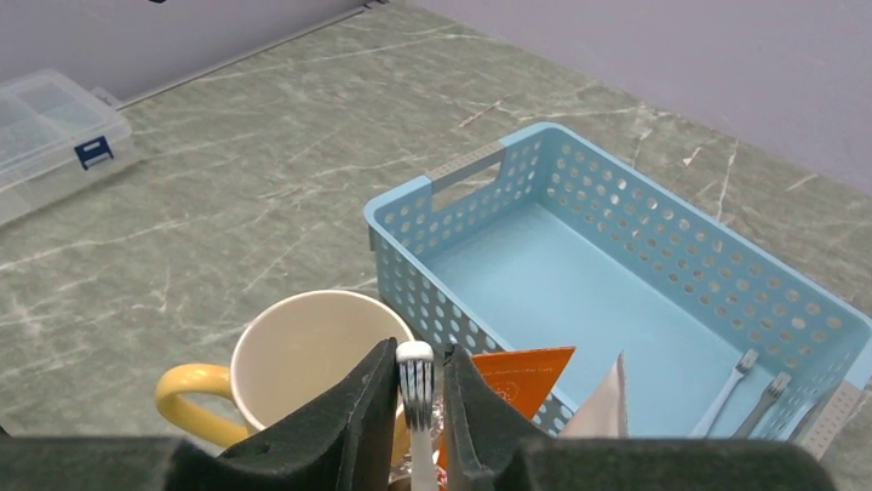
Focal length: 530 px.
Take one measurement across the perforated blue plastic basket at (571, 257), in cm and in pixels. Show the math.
Real size ≈ 29.9 cm
Opposite edges: (404, 184), (826, 446)
Size in pixels = √((826 - 404)² + (446 - 184)²) = 497 px
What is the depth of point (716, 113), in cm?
63.4
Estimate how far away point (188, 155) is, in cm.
51.2
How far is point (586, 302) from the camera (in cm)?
43.4
